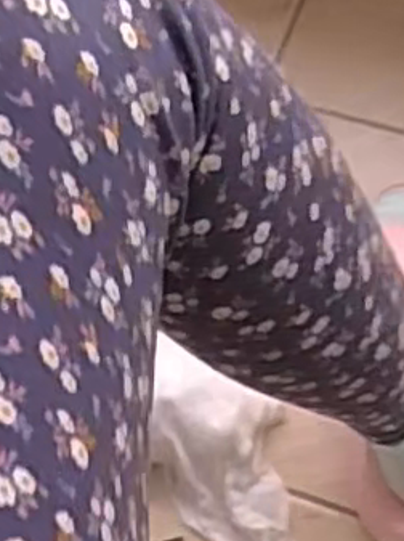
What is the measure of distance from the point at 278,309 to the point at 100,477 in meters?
0.13

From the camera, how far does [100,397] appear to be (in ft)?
1.05

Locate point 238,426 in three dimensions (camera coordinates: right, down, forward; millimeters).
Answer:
(26, 108, 709)

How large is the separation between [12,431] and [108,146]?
0.09 meters

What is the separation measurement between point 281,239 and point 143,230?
0.08m

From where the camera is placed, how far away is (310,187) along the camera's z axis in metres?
0.41

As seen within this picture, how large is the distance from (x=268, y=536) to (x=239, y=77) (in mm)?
417

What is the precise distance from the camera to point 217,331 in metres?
0.43

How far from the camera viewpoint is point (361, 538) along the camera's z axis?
708mm

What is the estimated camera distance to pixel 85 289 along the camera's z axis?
1.039 ft

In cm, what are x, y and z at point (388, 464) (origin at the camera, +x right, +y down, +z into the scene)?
(12.8, 13.2, 68.2)

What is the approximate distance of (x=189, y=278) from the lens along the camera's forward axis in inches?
15.93

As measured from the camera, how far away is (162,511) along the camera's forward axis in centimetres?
73.1

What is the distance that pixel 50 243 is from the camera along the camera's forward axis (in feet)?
1.01

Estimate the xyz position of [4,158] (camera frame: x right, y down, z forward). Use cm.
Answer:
(-5.9, -3.4, 30.5)

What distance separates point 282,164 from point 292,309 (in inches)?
2.59

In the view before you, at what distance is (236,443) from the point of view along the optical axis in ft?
2.33
